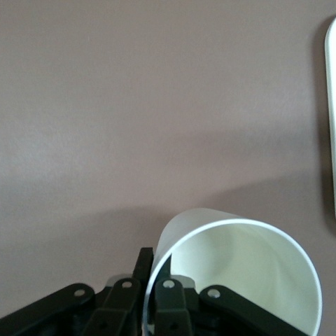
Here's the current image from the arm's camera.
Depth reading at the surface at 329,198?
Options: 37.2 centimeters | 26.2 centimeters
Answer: 26.2 centimeters
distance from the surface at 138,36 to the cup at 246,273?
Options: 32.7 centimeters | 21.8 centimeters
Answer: 21.8 centimeters
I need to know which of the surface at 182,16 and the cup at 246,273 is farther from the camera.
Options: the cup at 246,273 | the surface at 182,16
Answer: the surface at 182,16
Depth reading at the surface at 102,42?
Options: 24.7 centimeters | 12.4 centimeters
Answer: 24.7 centimeters
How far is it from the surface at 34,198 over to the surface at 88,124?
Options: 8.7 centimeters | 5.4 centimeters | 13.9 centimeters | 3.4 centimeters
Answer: 8.7 centimeters
